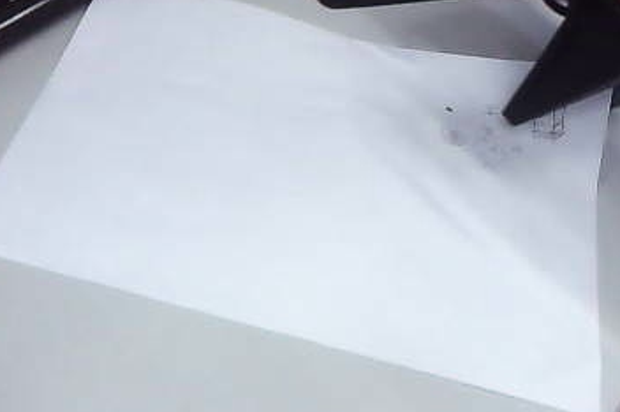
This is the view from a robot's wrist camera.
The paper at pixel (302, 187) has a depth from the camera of 40.2 centimetres.
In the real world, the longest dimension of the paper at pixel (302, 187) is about 29.4 centimetres.
